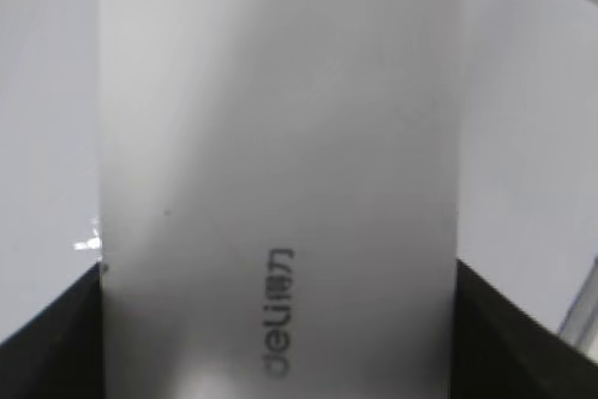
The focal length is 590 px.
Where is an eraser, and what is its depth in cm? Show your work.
Position in the image: (279, 207)
Endpoints: (101, 197), (456, 197)
Apparent size = 456 - 101 = 355 px
Real size: about 6.0 cm
Depth = focal length * real size / apparent size = 590 * 6.0 / 355 = 10.0 cm
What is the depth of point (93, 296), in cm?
10.0
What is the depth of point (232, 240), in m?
0.099
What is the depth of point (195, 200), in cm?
9.8
